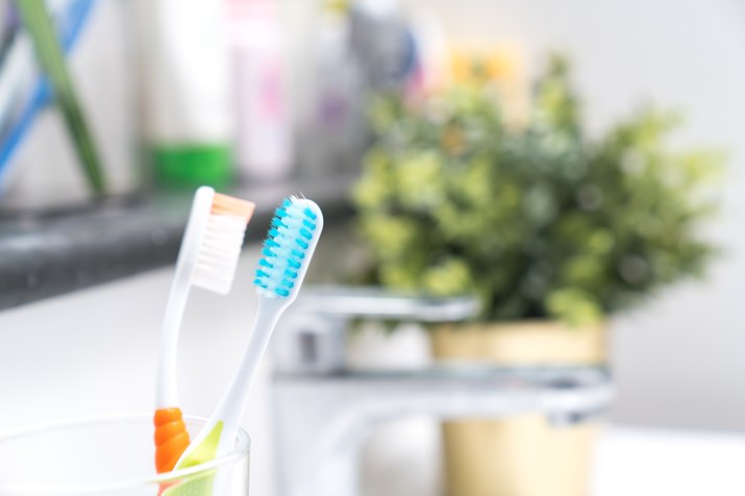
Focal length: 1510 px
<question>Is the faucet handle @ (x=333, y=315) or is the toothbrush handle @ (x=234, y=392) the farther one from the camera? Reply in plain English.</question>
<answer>The faucet handle is the farther one.</answer>
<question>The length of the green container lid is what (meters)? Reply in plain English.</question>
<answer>It's 0.046 m long.</answer>
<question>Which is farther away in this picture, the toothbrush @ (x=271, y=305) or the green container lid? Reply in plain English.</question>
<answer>That's the green container lid.</answer>
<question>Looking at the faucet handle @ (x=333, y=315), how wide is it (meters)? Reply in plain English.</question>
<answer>Around 0.040 m, I'd say.</answer>
